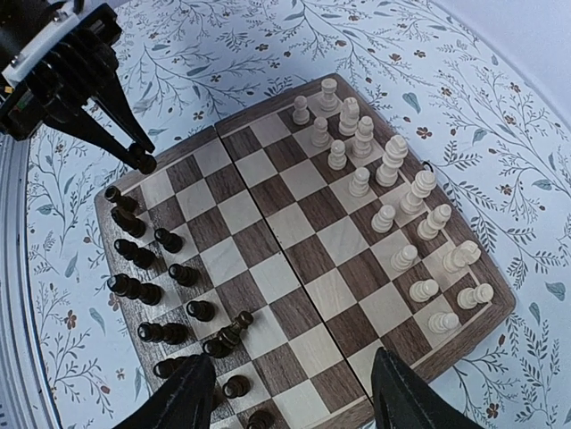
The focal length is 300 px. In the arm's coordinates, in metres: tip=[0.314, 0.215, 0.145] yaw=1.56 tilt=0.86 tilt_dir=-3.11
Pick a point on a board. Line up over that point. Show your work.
Board: pixel (286, 249)
Going straight down, the gripper lands at: (301, 353)
Offset right in the image ≈ -0.008 m
Offset up in the image ≈ 0.077 m
Image right, in the arm's axes = (cos(yaw), sin(yaw)) = (cos(1.56), sin(1.56)) = (0.011, 1.000)
Image up, in the arm's axes = (-sin(yaw), cos(yaw)) = (-1.000, 0.011)
Move = offset right × image right + offset up × image up = -0.008 × (0.011, 1.000) + 0.077 × (-1.000, 0.011) = (-0.077, -0.007) m
Goal = tip + move = (0.314, 0.215) + (-0.077, -0.007) = (0.237, 0.208) m
Length of the move = √((-0.077)² + (-0.007)²) = 0.077 m
Lined up to begin with (within 0.02 m)? 0.077 ≥ 0.02, so no
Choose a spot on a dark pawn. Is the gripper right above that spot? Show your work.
Dark pawn: pixel (171, 241)
Going straight down, the gripper lands at: (301, 353)
Offset right in the image ≈ -0.097 m
Offset up in the image ≈ 0.083 m
Image right, in the arm's axes = (cos(yaw), sin(yaw)) = (cos(1.56), sin(1.56)) = (0.011, 1.000)
Image up, in the arm's axes = (-sin(yaw), cos(yaw)) = (-1.000, 0.011)
Move = offset right × image right + offset up × image up = -0.097 × (0.011, 1.000) + 0.083 × (-1.000, 0.011) = (-0.084, -0.096) m
Goal = tip + move = (0.314, 0.215) + (-0.084, -0.096) = (0.230, 0.119) m
Length of the move = √((-0.084)² + (-0.096)²) = 0.128 m
Lined up (within 0.02 m)? 0.128 ≥ 0.02, so no
